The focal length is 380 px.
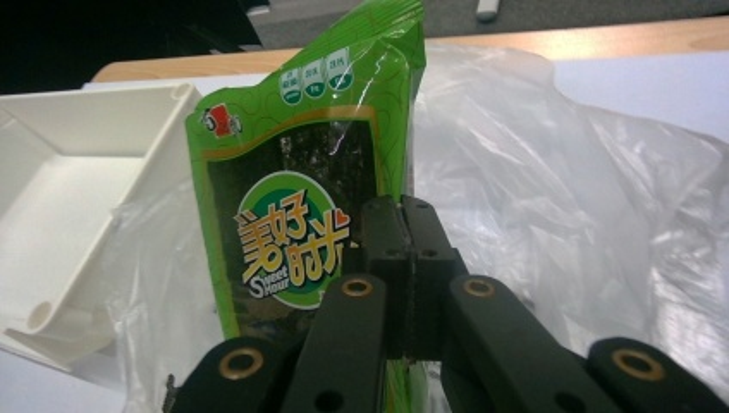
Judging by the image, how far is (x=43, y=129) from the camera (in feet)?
1.32

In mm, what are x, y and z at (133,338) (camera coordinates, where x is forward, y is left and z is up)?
(196, 122, -70)

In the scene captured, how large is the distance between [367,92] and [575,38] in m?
0.30

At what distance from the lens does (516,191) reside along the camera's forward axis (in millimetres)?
219

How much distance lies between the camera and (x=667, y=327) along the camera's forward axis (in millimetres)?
180

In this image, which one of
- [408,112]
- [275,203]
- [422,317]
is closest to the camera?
[422,317]

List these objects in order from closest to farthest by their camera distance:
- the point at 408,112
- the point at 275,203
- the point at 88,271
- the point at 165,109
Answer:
1. the point at 408,112
2. the point at 275,203
3. the point at 88,271
4. the point at 165,109

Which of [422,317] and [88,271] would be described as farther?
[88,271]

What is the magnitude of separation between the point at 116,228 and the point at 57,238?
19.4cm

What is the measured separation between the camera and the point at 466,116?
0.21 meters

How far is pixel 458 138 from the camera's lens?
0.22 meters

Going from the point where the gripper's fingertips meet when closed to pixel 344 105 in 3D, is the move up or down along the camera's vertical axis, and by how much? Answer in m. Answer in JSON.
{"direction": "up", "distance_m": 0.037}

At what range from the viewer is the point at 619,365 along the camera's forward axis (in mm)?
53

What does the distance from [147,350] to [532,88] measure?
0.25 metres

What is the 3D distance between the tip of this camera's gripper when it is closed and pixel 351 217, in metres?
0.02

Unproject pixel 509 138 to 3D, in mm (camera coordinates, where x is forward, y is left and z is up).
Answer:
(213, -83, 39)

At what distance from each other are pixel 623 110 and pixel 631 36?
86mm

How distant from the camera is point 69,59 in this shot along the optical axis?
1.03 metres

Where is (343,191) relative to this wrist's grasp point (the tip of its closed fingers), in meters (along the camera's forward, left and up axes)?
(0.008, 0.016, 0.011)

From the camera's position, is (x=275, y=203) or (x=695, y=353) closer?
(x=275, y=203)

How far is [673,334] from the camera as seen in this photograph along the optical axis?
17.8cm

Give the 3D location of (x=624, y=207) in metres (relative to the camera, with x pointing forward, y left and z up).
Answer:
(0.200, -0.141, -0.001)

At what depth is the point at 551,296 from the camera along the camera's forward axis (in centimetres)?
20.2

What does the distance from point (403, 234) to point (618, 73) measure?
29.0 cm

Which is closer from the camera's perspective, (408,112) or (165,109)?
(408,112)

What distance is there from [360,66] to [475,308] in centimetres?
7.6

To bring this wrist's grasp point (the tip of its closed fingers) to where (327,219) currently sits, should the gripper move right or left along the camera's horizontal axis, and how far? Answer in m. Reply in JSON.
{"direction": "left", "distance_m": 0.021}
